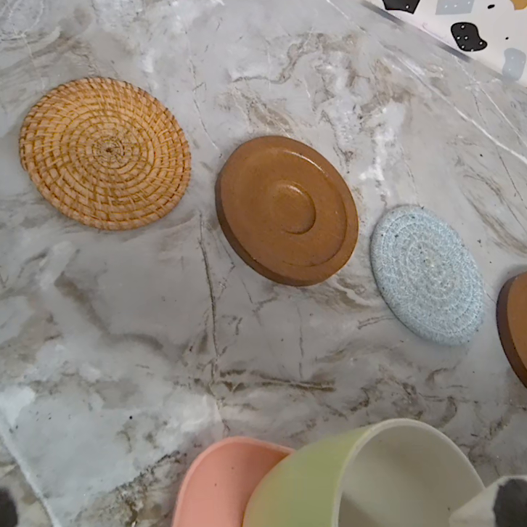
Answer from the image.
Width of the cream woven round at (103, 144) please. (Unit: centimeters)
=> 10.6 centimeters.
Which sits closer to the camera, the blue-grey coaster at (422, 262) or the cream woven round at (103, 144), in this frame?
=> The cream woven round.
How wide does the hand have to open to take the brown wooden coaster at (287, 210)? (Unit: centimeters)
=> 10.8 centimeters.
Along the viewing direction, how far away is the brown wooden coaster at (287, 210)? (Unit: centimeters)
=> 35.1 centimeters.
